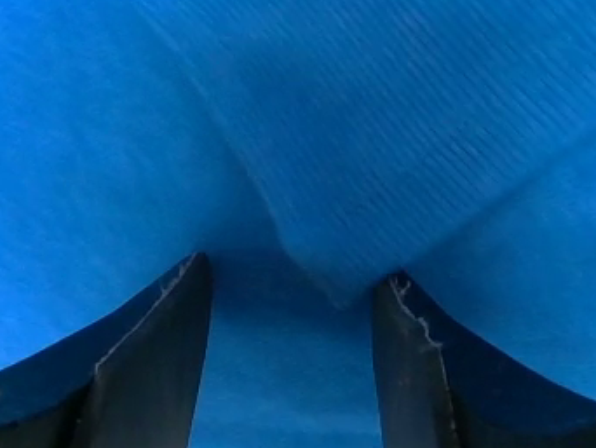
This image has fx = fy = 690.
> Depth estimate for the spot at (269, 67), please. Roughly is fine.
13 centimeters, roughly.
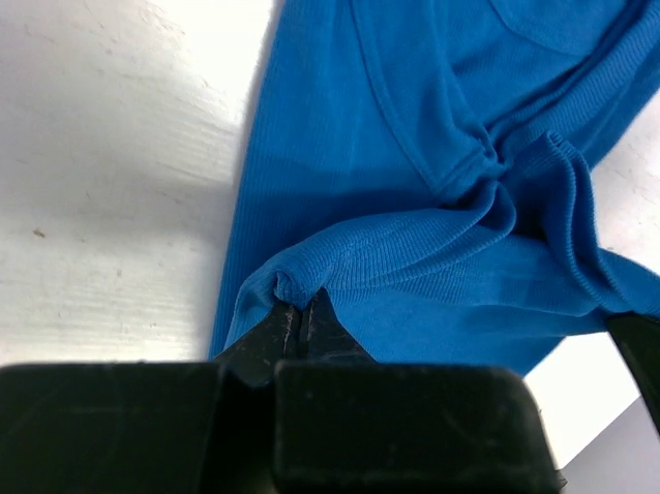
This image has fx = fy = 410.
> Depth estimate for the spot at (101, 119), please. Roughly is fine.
12 centimeters, roughly.
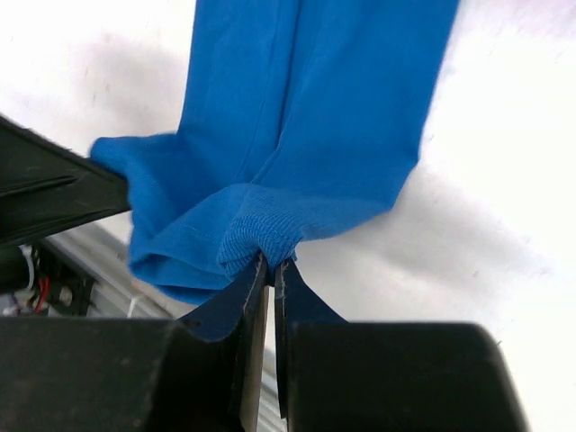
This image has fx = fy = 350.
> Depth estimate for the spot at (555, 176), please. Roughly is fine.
19 centimeters, roughly.
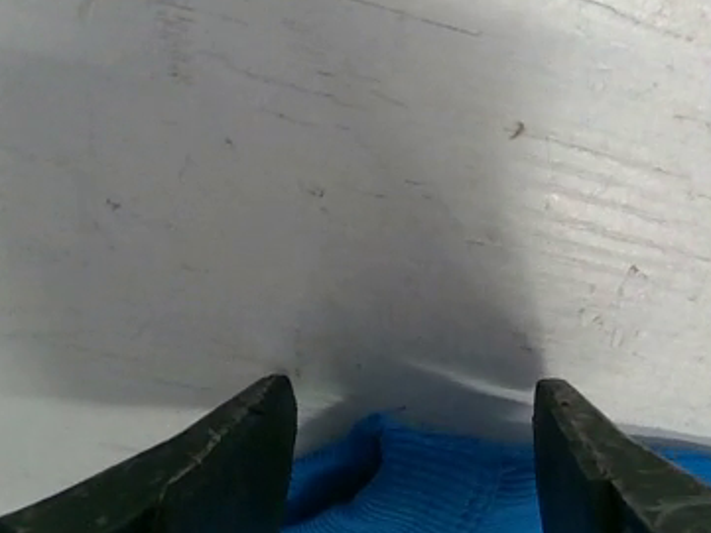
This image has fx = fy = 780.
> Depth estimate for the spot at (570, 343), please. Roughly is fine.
15 centimeters, roughly.
